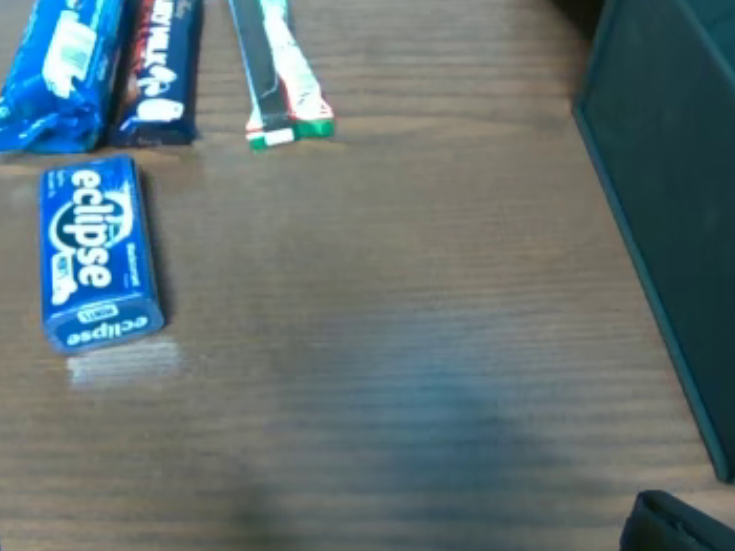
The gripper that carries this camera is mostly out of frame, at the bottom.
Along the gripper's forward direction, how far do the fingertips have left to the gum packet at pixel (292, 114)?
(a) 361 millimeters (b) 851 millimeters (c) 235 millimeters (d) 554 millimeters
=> (c)
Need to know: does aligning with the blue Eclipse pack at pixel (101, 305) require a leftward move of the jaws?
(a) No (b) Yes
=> (b)
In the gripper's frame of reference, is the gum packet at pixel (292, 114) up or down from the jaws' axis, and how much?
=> up by 7 millimeters
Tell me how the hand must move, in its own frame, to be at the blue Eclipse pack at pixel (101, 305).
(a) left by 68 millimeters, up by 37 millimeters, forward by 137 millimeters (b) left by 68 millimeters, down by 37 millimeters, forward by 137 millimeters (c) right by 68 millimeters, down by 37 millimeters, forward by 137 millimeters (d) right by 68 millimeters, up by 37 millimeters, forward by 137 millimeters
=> (b)
